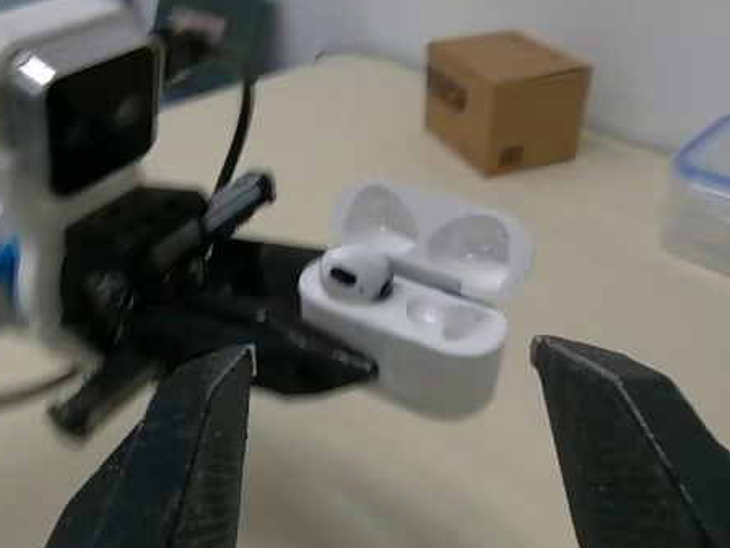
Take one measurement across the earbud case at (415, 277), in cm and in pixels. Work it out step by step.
Physical span ≈ 5.5 cm
Edge pixels: (379, 387), (443, 196)
Span in pixels = √((443 - 379)² + (387 - 196)²) = 201 px
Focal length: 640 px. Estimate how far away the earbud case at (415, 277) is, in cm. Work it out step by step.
Distance = focal length · physical span / span in pixels = 640 · 5.5 / 201 = 17.5 cm
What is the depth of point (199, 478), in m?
0.068
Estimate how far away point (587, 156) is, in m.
0.646
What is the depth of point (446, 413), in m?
0.170
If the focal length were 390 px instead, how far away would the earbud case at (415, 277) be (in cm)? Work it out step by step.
Distance = focal length · physical span / span in pixels = 390 · 5.5 / 201 = 10.7 cm
